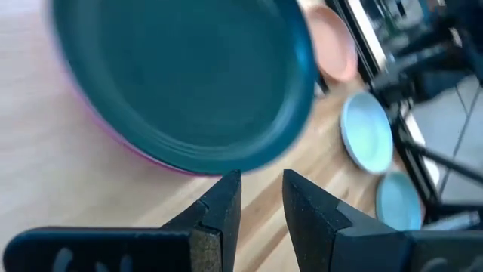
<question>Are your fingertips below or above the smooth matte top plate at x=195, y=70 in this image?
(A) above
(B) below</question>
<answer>B</answer>
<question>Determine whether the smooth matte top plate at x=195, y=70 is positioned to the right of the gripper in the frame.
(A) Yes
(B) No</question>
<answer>B</answer>
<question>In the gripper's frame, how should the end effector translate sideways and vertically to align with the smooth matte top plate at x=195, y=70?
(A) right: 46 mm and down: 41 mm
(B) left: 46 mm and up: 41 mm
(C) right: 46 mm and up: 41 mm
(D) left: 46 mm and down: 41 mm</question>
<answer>B</answer>
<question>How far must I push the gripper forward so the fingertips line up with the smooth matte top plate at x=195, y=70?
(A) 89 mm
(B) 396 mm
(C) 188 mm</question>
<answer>A</answer>
